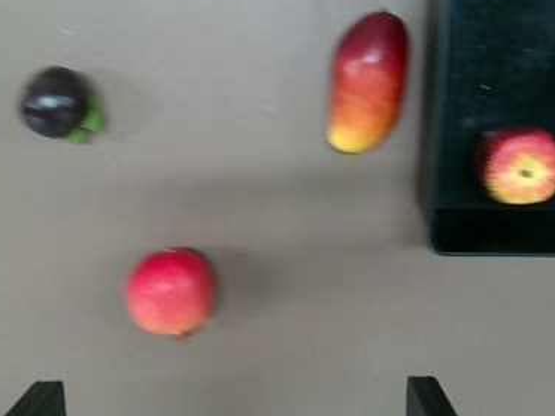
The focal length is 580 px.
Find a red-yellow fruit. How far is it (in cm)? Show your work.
Location: (369, 76)
Endpoints: (363, 151), (374, 12)
Span in the image = sqrt((374 - 363)^2 + (151 - 12)^2) = 139 px
Real span ≈ 11.4 cm
Distance from the camera = focal length * real span / span in the image = 580 * 11.4 / 139 = 47.6 cm
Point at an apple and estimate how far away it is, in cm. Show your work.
Location: (518, 160)
Endpoints: (519, 127), (519, 203)
Span in the image = 203 - 127 = 76 px
Real span ≈ 6.3 cm
Distance from the camera = focal length * real span / span in the image = 580 * 6.3 / 76 = 48.1 cm
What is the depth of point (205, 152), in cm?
54.1
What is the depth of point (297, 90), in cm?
52.6
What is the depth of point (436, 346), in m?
0.582
